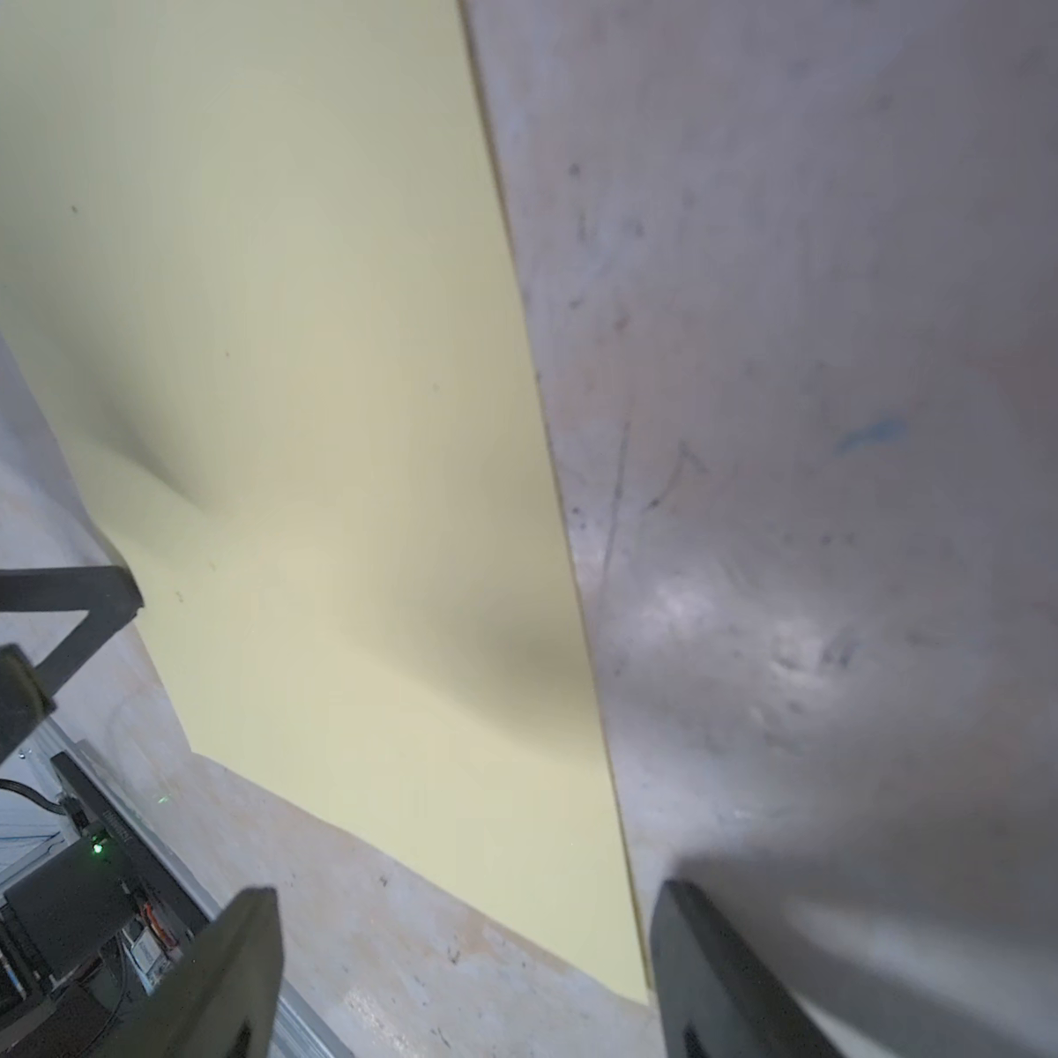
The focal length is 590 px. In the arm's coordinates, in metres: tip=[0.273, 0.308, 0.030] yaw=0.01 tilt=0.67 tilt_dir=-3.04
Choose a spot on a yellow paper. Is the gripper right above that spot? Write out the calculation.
Yellow paper: pixel (204, 178)
Where the gripper would land: (528, 829)
Error right in the picture ≈ -0.061 m
Error up in the picture ≈ 0.093 m
Picture right, in the arm's axes = (cos(yaw), sin(yaw)) = (cos(0.01), sin(0.01)) = (1.000, 0.010)
Picture up, in the arm's axes = (-sin(yaw), cos(yaw)) = (-0.010, 1.000)
Move = error right * picture right + error up * picture up = -0.061 * (1.000, 0.010) + 0.093 * (-0.010, 1.000) = (-0.062, 0.092) m
Target = tip + move = (0.273, 0.308) + (-0.062, 0.092) = (0.211, 0.400) m
Length of the move = sqrt((-0.062)^2 + 0.092^2) = 0.111 m
Lined up (within 0.02 m)? 0.111 >= 0.02, so no
